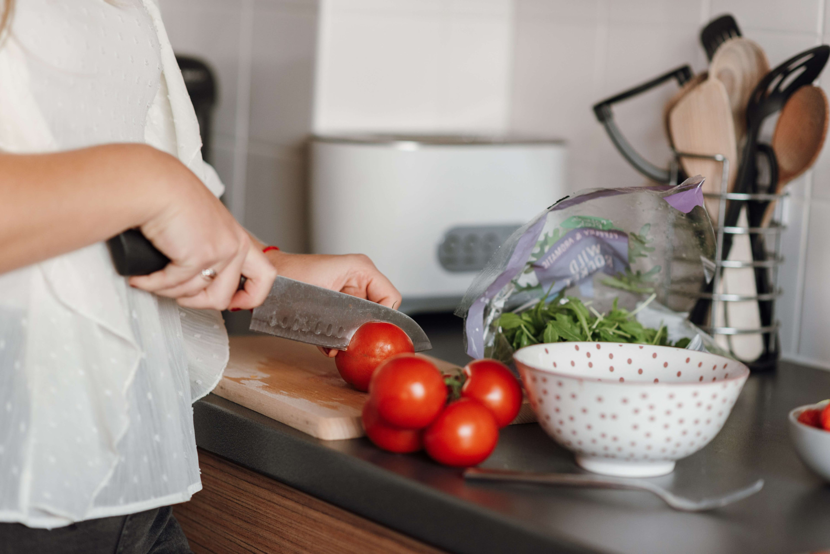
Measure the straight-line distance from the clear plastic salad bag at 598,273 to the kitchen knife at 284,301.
0.32 m
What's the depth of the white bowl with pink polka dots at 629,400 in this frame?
0.90 m
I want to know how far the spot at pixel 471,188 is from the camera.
1.50 m
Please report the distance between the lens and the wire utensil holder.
1.27 m
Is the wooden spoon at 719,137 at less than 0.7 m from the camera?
no
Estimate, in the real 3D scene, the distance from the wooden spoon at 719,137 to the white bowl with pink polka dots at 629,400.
0.47 m
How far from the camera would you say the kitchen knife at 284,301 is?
1.05 m
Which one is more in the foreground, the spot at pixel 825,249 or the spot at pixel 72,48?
the spot at pixel 72,48
